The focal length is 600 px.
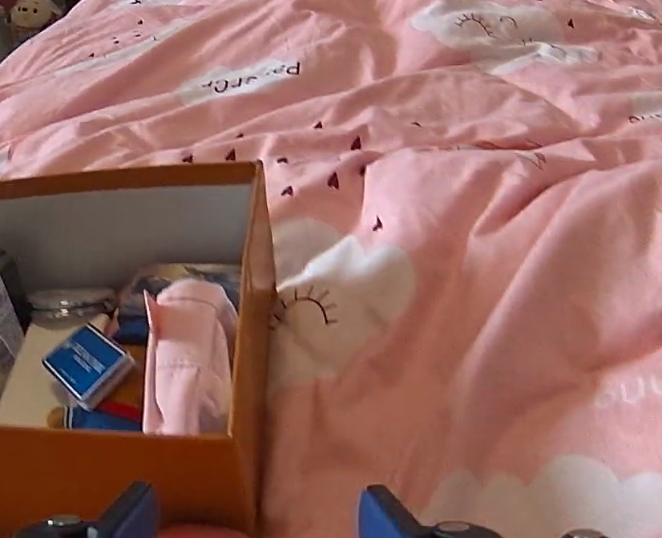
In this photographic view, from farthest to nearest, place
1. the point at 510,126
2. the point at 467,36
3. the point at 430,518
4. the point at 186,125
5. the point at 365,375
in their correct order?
the point at 467,36 > the point at 186,125 > the point at 510,126 > the point at 365,375 > the point at 430,518

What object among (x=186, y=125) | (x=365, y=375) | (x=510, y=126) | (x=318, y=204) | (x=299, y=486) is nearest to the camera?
(x=299, y=486)

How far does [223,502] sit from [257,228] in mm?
161

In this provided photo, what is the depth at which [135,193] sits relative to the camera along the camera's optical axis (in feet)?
1.275

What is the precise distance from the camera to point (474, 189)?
1.418 feet

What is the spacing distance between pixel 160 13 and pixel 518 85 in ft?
2.305

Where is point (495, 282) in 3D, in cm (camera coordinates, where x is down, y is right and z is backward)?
(0.7, 10.4, -37.0)

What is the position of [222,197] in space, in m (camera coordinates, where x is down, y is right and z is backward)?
(-0.048, -0.071, -0.395)

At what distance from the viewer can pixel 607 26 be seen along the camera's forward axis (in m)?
0.778

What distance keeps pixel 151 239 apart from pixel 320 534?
0.236 meters

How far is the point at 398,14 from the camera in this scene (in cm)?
77.5

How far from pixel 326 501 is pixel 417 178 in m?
0.251

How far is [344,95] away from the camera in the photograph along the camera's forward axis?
60.1 centimetres

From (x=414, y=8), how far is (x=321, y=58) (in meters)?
0.182

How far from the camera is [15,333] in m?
0.370

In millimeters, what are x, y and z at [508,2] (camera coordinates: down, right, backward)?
(-387, 259, -778)

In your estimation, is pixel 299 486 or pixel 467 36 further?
pixel 467 36

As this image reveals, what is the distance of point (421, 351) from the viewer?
37.1 cm

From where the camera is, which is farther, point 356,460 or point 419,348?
point 419,348

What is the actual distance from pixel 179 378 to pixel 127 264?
0.564 feet

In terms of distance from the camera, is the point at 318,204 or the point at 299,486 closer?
the point at 299,486

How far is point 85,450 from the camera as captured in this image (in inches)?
8.67

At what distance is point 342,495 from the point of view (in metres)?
0.305
